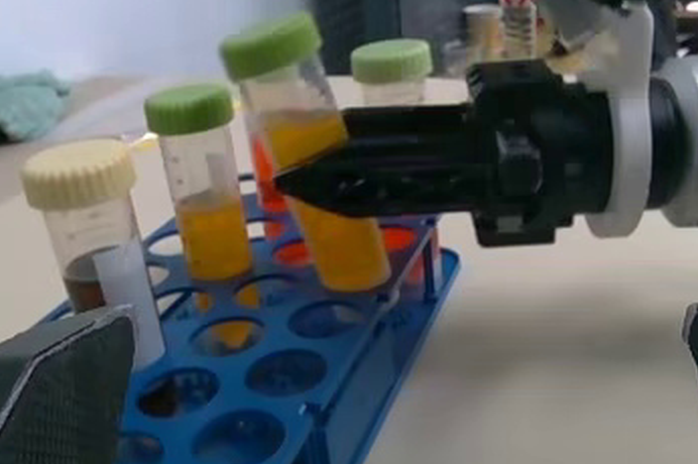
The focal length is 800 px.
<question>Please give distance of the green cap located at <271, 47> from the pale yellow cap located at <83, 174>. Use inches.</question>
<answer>Roughly 5.2 in.</answer>
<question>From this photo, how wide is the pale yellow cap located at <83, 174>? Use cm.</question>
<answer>About 3.4 cm.</answer>
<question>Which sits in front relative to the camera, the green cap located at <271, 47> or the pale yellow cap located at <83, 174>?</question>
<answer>Looks like the pale yellow cap.</answer>
